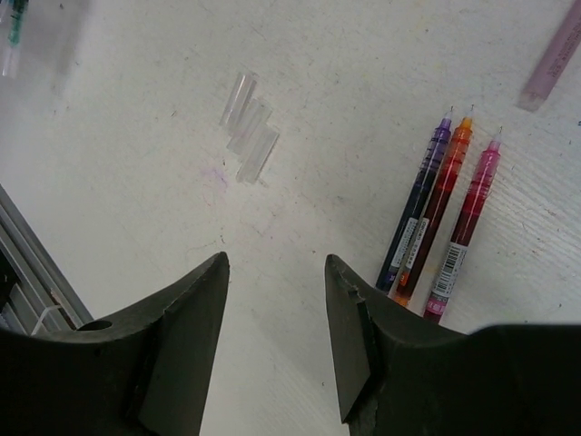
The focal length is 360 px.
Report the distance the purple pen @ <559, 52> lies ahead of the fingertips along the gripper's heading. 3.6 inches.
am i left of the purple pen @ <559, 52>
Yes or no? Yes.
